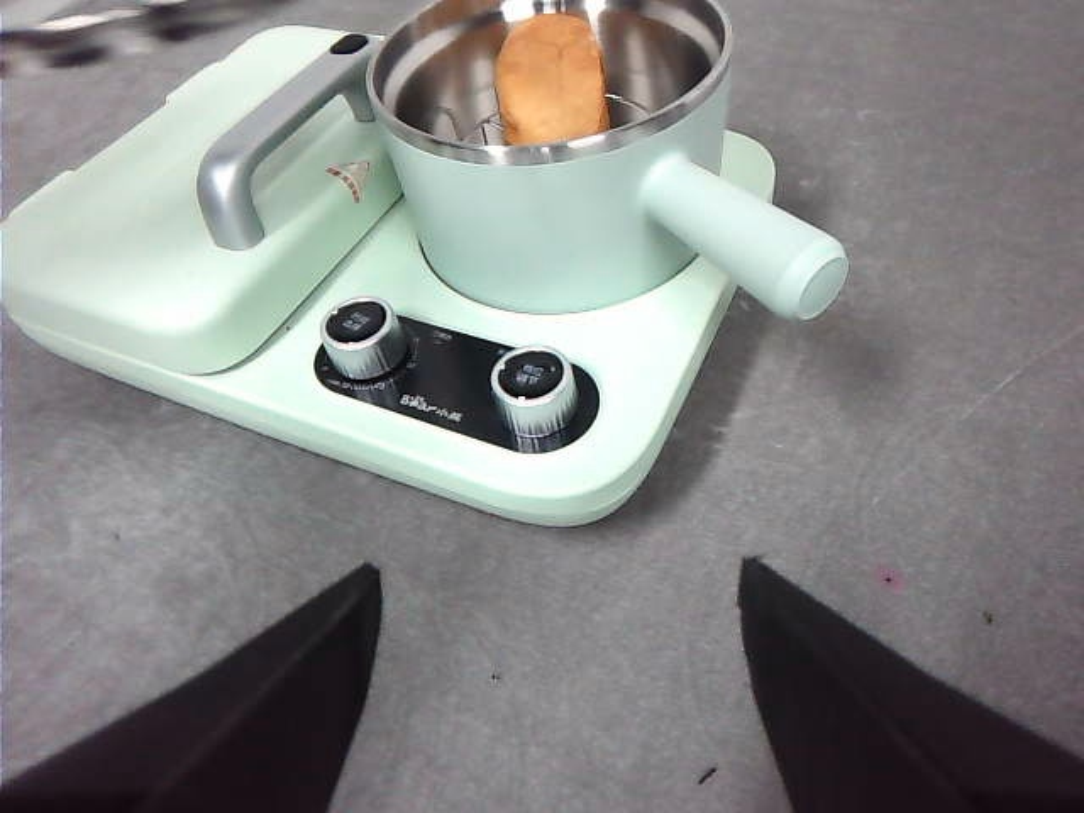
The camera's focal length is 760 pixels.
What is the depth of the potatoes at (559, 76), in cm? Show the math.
Actual size ~ 4.9 cm
Edge pixels: (494, 85), (603, 70)
Size in pixels = sqrt((603 - 494)**2 + (85 - 70)**2) = 110 px
Depth = focal length * actual size / size in pixels = 760 * 4.9 / 110 = 33.9 cm
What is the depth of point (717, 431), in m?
0.37
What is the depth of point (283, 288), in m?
0.36
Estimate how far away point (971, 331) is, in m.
0.39
